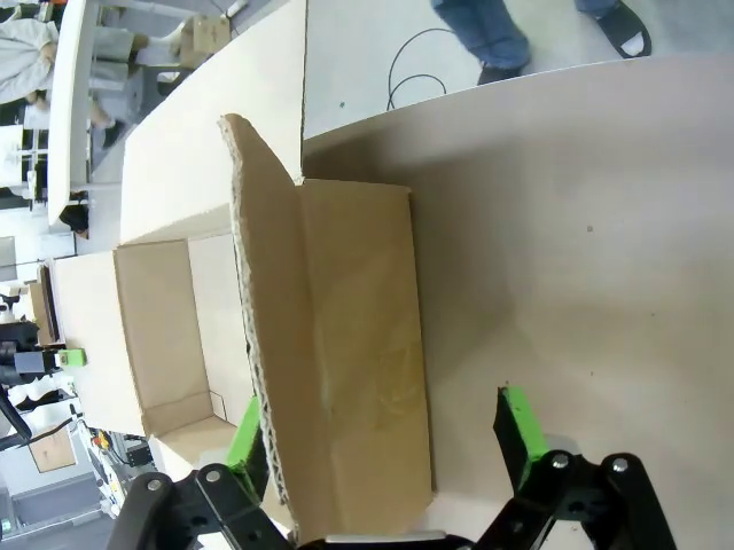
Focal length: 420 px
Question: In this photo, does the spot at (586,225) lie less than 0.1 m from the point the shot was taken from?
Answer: no

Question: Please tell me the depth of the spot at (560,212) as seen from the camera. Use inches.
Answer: 8.8 in.

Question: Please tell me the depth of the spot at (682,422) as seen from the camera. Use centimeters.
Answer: It's roughly 18.6 cm from the lens.

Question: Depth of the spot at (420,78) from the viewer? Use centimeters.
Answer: 119.9 cm from the camera.

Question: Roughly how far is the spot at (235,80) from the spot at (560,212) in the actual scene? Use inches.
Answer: Close to 9.3 in.

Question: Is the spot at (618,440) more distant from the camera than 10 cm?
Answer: yes

